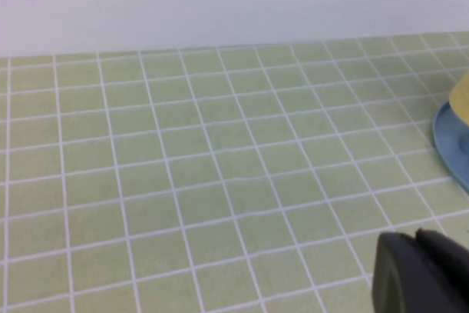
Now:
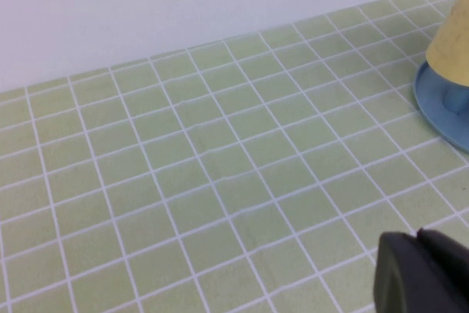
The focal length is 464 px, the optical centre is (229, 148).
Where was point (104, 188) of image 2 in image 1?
[117, 167]
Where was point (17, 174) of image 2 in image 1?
[33, 138]
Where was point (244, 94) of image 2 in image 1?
[266, 102]
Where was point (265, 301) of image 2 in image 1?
[258, 305]
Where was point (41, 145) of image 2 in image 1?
[60, 114]
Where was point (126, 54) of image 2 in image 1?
[157, 42]
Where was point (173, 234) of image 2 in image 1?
[178, 224]
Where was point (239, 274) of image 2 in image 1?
[236, 274]
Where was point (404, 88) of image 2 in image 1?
[423, 123]
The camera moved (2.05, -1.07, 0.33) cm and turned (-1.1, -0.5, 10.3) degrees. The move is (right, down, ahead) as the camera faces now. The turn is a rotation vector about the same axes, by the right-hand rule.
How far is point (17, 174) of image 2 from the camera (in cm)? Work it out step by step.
In image 1: (33, 138)
Lens distortion: small
Corrected for the turn = (33, 138) rotated by (1.1, 0.5, -10.3) degrees = (38, 164)
Parallax in x = 38 - 17 = 21 px
Pixels from centre = 38 - 229 = -191 px
Depth = (focal length * move right - pixels from centre * move ahead) / parallax = (464 * 2.05 - (-191) * 0.33) / 21 = (951.2 - (-63.03)) / 21 = 1014.23 / 21 = 48.3 cm
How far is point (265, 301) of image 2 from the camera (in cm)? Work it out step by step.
In image 1: (258, 305)
Lens distortion: small
Corrected for the turn = (258, 305) rotated by (1.1, 0.5, -10.3) degrees = (289, 287)
Parallax in x = 289 - 265 = 24 px
Pixels from centre = 289 - 229 = 60 px
Depth = (focal length * move right - pixels from centre * move ahead) / parallax = (464 * 2.05 - 60 * 0.33) / 24 = (951.2 - 19.8) / 24 = 931.4 / 24 = 38.8 cm
